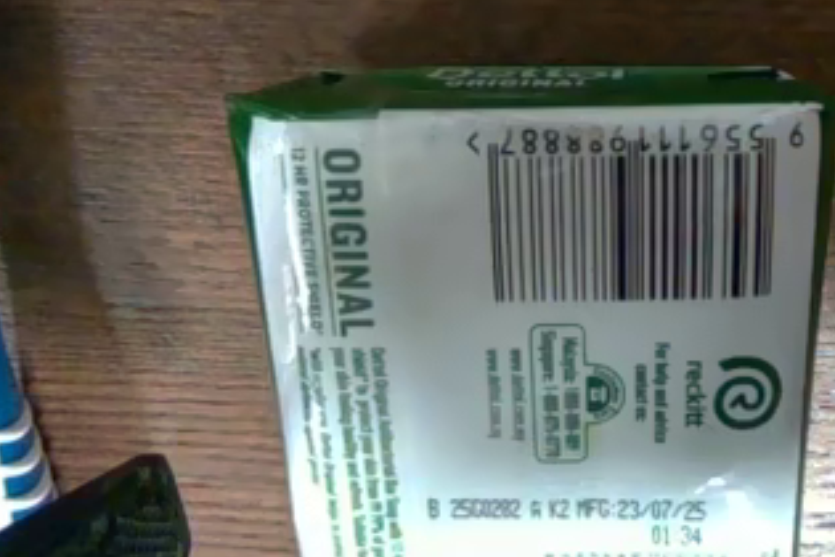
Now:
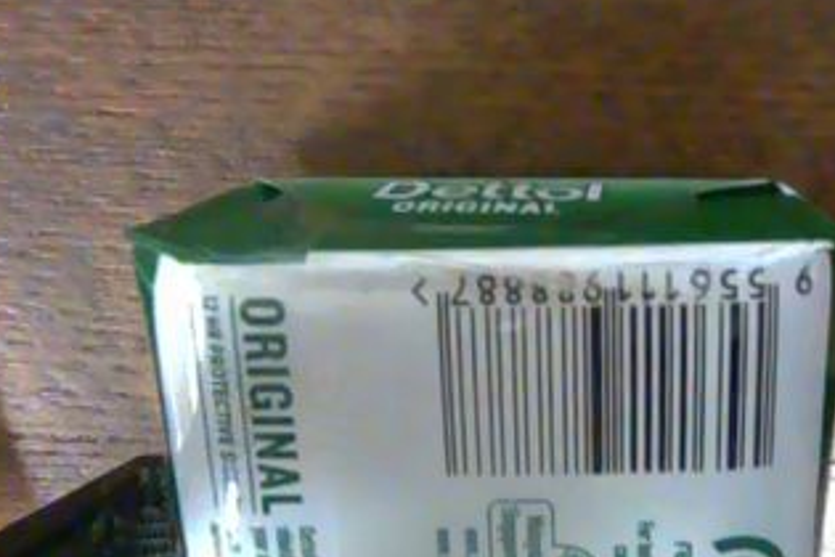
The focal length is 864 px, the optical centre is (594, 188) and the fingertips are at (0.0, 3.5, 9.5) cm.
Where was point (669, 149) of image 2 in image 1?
[681, 43]
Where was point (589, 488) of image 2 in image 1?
[615, 313]
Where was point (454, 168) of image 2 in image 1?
[493, 60]
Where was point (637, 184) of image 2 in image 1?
[654, 69]
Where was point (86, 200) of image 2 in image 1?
[168, 92]
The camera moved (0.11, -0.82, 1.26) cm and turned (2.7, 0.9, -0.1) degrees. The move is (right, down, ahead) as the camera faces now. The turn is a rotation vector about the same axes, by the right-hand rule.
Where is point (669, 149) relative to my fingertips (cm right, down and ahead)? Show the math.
Same point in image 1: (681, 43)
Lens distortion: small
Corrected for the turn = (681, 43) rotated by (-2.7, -0.9, 0.1) degrees = (667, 85)
Parallax in y = 85 − 149 = -64 px
Pixels from centre = 85 − 188 = -103 px
Depth = (focal length × move down − pixels from centre × move ahead) ÷ parallax = (864 × (-0.82) − (-103) × 1.26) ÷ (-64) = (-708.48 − (-129.78)) ÷ (-64) = -578.7 ÷ (-64) = 9.0 cm
Right of the camera = (x − centre x) × depth ÷ focal length = (669 − 594) × 9.0 ÷ 864 = 0.8 cm
Down from the camera = (y − centre y) × depth ÷ focal length = (149 − 188) × 9.0 ÷ 864 = -0.4 cm
From the fingertips = (right, down, depth) − fingertips = (0.8, -0.4, 9.0) − (0.0, 3.5, 9.5) = (0.8, -3.9, -0.5) cm
Would the fingertips close on that exact spot? no
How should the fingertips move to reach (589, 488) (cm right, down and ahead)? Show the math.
Same point in image 1: (615, 313)
Lens distortion: small
Corrected for the turn = (615, 313) rotated by (-2.7, -0.9, 0.1) degrees = (601, 355)
Parallax in y = 355 − 488 = -133 px
Pixels from centre = 355 − 188 = 167 px
Depth = (focal length × move down − pixels from centre × move ahead) ÷ parallax = (864 × (-0.82) − 167 × 1.26) ÷ (-133) = (-708.48 − 210.42) ÷ (-133) = -918.9 ÷ (-133) = 6.9 cm
Right of the camera = (x − centre x) × depth ÷ focal length = (589 − 594) × 6.9 ÷ 864 = 0.0 cm
Down from the camera = (y − centre y) × depth ÷ focal length = (488 − 188) × 6.9 ÷ 864 = 2.4 cm
From the fingertips = (right, down, depth) − fingertips = (0.0, 2.4, 6.9) − (0.0, 3.5, 9.5) = (0.0, -1.1, -2.6) cm
Would the fingertips close on that exact spot? no
